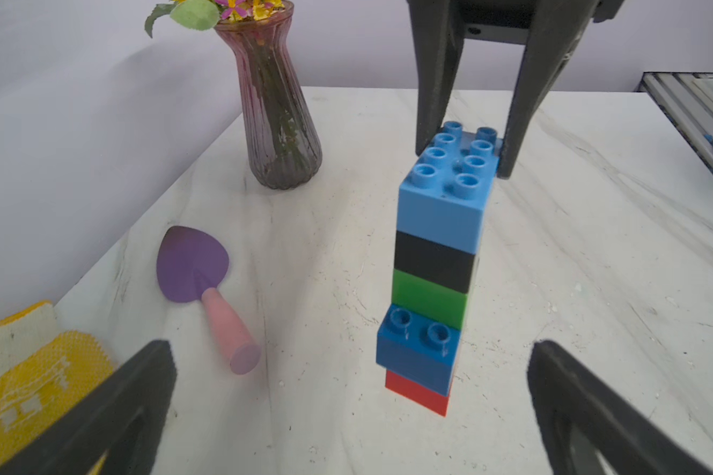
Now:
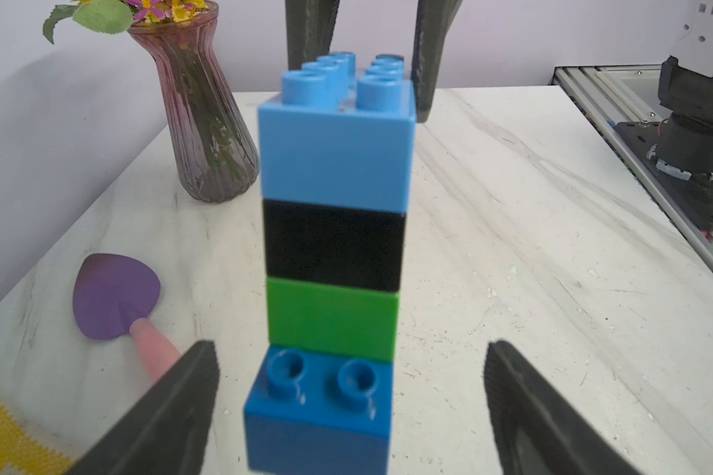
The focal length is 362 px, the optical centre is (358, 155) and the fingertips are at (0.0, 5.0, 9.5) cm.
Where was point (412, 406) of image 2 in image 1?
[459, 409]
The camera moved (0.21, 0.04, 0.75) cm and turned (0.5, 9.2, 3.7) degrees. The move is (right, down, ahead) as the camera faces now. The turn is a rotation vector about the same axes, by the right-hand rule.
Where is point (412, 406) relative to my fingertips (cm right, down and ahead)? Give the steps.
Same point in image 1: (459, 409)
Lens distortion: small
With the camera's turn undone = (459, 409) rotated by (-0.5, -9.2, -3.7) degrees = (415, 400)
Parallax in y = 400 - 406 = -6 px, too small to triangulate
Depth by eye: about 27.2 cm
Right of the camera: about 4.1 cm
Down from the camera: about 17.7 cm
From the fingertips = (right, down, depth) - fingertips = (4.1, 17.7, 27.2) - (0.0, 5.0, 9.5) = (4.1, 12.7, 17.7) cm
Between the fingers? no
